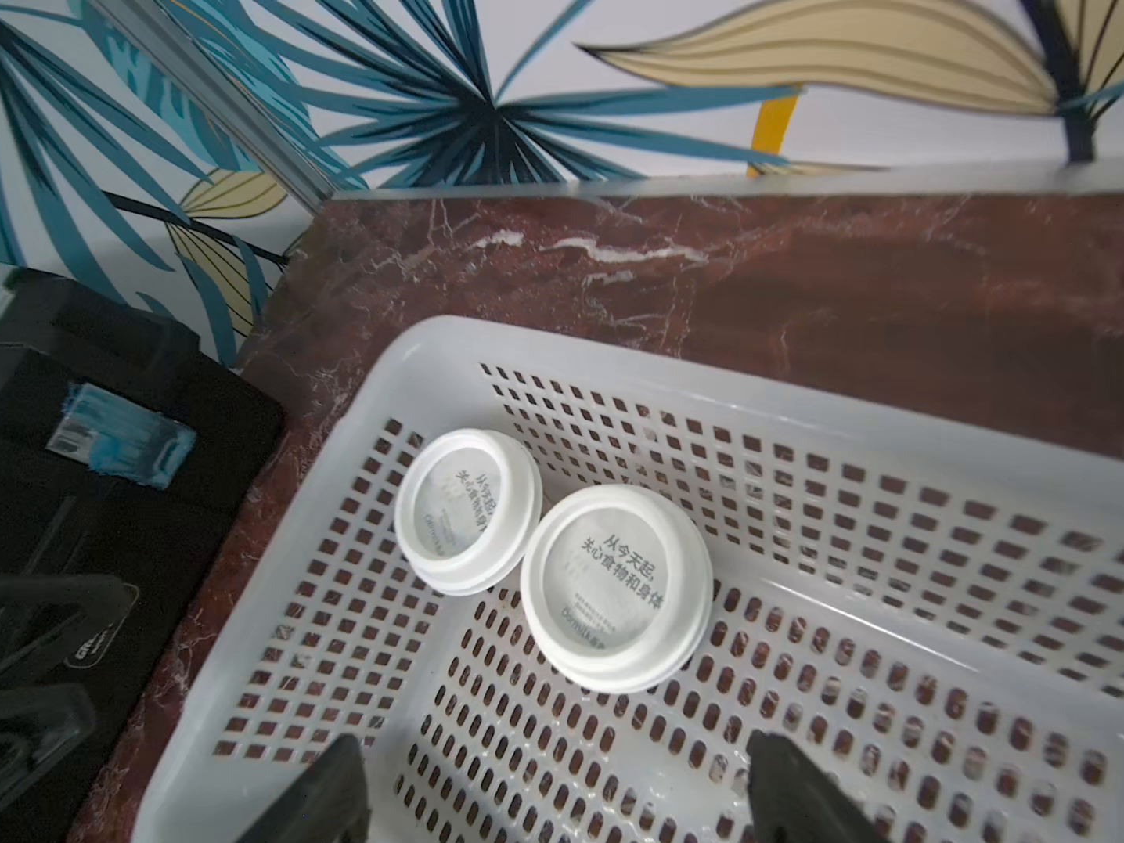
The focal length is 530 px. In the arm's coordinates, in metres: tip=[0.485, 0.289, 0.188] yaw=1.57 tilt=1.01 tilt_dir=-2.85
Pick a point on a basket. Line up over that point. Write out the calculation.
Basket: pixel (1016, 624)
Where the gripper would land: (714, 763)
Gap right in the image: about 0.107 m
Gap up in the image: about 0.037 m
Image right, in the arm's axes = (cos(yaw), sin(yaw)) = (cos(1.57), sin(1.57)) = (0.001, 1.000)
Image up, in the arm's axes = (-sin(yaw), cos(yaw)) = (-1.000, 0.001)
Move = gap right * image right + gap up * image up = 0.107 * (0.001, 1.000) + 0.037 * (-1.000, 0.001) = (-0.037, 0.107) m
Target = tip + move = (0.485, 0.289) + (-0.037, 0.107) = (0.448, 0.396) m
Length of the move = sqrt((-0.037)^2 + 0.107^2) = 0.113 m
Lined up before the move (within 0.02 m)? 0.113 >= 0.02, so no
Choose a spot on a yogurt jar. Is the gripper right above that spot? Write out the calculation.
Yogurt jar: pixel (614, 575)
Where the gripper would land: (714, 763)
Gap right in the image: about -0.015 m
Gap up in the image: about 0.057 m
Image right, in the arm's axes = (cos(yaw), sin(yaw)) = (cos(1.57), sin(1.57)) = (0.001, 1.000)
Image up, in the arm's axes = (-sin(yaw), cos(yaw)) = (-1.000, 0.001)
Move = gap right * image right + gap up * image up = -0.015 * (0.001, 1.000) + 0.057 * (-1.000, 0.001) = (-0.057, -0.015) m
Target = tip + move = (0.485, 0.289) + (-0.057, -0.015) = (0.428, 0.274) m
Length of the move = sqrt((-0.057)^2 + (-0.015)^2) = 0.059 m
Lined up (within 0.02 m)? 0.059 >= 0.02, so no
